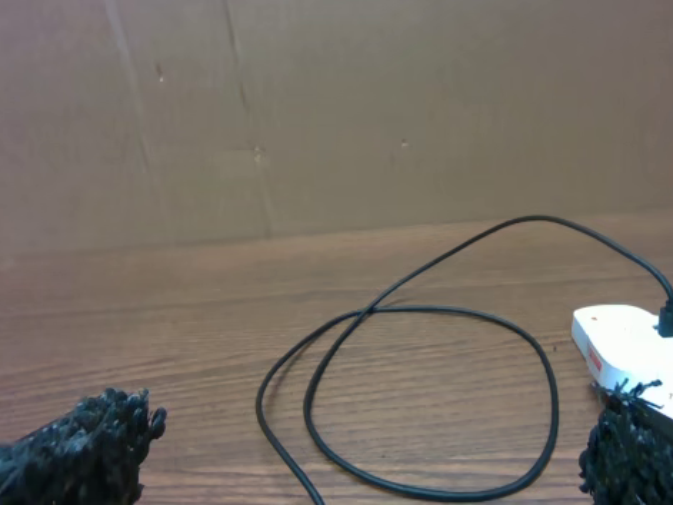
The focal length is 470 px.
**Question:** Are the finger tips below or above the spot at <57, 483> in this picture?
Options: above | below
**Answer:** above

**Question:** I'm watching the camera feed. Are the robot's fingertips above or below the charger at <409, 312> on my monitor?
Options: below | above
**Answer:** below

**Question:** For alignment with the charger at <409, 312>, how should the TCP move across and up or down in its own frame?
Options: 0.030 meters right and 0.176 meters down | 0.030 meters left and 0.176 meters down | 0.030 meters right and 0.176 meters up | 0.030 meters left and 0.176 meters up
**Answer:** 0.030 meters right and 0.176 meters down

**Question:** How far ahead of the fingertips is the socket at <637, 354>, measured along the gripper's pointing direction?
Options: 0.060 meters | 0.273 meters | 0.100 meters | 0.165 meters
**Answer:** 0.165 meters

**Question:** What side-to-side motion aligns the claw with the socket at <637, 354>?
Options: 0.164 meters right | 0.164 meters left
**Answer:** 0.164 meters right

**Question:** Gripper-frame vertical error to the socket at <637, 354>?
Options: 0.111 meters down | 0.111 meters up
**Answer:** 0.111 meters down

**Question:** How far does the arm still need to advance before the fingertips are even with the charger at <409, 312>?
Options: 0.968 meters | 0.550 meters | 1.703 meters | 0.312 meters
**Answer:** 0.312 meters

